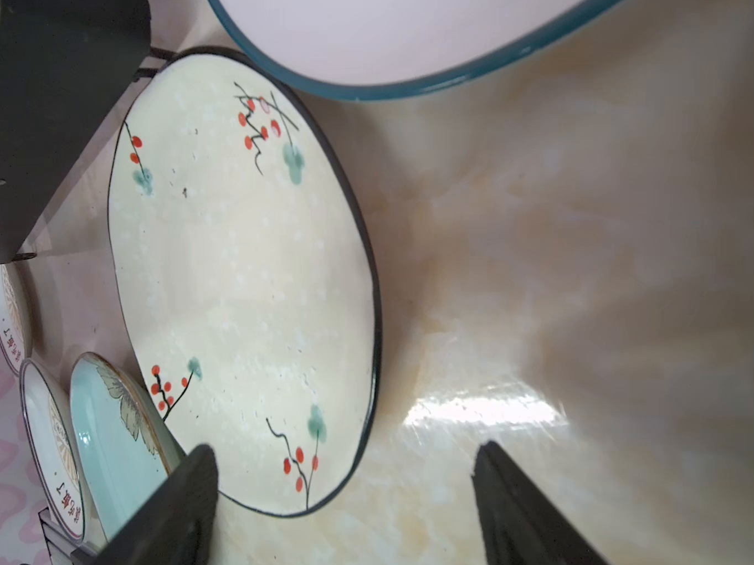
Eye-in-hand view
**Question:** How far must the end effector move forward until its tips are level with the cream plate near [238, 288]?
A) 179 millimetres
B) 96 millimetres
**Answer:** B)

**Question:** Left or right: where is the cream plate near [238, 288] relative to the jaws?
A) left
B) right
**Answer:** A)

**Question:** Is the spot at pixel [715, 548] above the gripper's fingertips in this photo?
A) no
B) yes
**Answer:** A)

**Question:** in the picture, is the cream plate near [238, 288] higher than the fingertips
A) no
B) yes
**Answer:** B)

